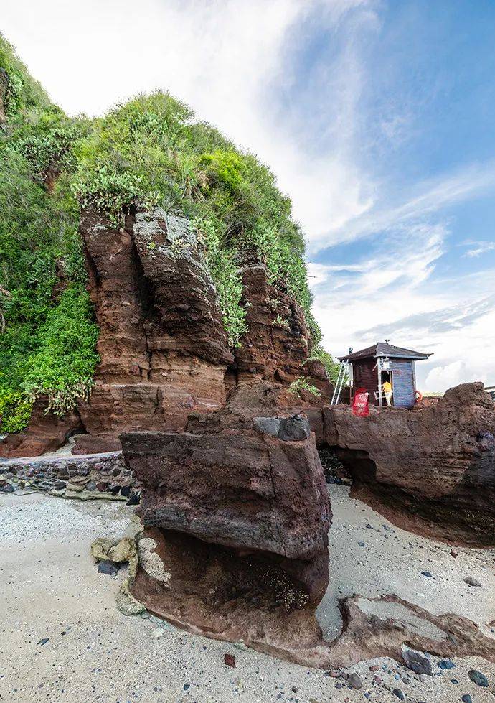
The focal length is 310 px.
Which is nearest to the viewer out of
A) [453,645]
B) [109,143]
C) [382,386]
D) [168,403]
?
[453,645]

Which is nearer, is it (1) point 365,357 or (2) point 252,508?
(2) point 252,508

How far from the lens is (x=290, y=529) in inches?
142

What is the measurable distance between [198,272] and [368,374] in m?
10.7

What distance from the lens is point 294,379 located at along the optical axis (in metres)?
12.4

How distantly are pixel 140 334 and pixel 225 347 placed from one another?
272 centimetres

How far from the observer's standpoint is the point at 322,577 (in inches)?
150

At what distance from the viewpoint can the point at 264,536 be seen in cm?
363

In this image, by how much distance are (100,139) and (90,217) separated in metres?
4.09

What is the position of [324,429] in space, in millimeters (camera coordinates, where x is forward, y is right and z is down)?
(7445, 1858, 1867)

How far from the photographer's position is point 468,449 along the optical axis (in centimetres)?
591

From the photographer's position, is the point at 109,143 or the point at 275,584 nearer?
the point at 275,584

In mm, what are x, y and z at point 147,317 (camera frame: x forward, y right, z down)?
(9406, -3047, -1048)

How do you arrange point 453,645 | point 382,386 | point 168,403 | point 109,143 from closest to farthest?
point 453,645 → point 168,403 → point 109,143 → point 382,386

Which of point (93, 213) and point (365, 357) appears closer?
point (93, 213)

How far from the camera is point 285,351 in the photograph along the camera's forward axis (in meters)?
12.4

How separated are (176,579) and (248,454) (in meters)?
1.92

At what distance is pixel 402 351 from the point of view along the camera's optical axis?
16.1 m

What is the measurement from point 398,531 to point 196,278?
783 centimetres

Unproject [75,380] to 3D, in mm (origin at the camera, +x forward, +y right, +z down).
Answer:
(8688, -4831, 807)

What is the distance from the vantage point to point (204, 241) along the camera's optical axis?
400 inches

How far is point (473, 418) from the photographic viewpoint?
6.05 m

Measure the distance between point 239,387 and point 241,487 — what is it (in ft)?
18.1
